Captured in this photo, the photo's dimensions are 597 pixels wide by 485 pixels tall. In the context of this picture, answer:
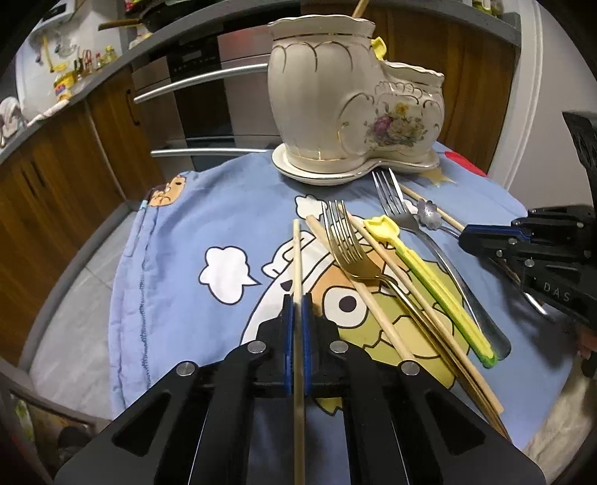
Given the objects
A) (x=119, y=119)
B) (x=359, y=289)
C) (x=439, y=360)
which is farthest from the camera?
(x=119, y=119)

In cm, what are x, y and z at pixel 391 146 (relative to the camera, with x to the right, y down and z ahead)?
(8.6, -9.2, 18.6)

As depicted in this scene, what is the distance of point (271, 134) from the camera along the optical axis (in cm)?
51.5

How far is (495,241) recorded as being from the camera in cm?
11.6

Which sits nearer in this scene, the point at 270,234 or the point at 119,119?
the point at 270,234

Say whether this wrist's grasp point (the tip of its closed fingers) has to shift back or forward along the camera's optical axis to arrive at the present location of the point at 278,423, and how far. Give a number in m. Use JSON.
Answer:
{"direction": "back", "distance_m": 0.046}

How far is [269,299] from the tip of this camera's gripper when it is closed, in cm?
1.7

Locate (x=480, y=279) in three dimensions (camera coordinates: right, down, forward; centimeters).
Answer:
(13.4, 2.5, 12.9)

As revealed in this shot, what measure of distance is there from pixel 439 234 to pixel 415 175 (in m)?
0.091

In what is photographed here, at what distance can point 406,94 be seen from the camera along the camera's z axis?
145 mm

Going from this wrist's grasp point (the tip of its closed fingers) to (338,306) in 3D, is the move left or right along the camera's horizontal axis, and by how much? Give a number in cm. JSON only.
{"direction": "right", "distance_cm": 2.3}

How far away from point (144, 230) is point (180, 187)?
0.062 meters

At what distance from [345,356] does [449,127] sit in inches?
19.26

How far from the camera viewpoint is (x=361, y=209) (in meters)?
0.186

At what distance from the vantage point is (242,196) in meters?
0.198

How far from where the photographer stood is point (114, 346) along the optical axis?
4.06 inches

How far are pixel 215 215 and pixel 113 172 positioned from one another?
1.179 meters

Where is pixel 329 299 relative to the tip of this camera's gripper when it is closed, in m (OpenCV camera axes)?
(0.018, -0.004, 0.002)

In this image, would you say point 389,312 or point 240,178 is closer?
point 389,312

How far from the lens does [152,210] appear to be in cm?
19.1

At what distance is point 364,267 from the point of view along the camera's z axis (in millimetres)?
143

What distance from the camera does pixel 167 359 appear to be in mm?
103

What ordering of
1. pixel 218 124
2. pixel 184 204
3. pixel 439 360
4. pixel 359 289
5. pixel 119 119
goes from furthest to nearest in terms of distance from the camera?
pixel 119 119 > pixel 218 124 > pixel 184 204 > pixel 359 289 > pixel 439 360

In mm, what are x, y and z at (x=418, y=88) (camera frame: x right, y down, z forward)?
(100, -133, 140)

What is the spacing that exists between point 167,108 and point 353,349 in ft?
2.508

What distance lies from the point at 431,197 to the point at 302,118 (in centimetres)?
14.2

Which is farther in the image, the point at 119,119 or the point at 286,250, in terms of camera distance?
the point at 119,119
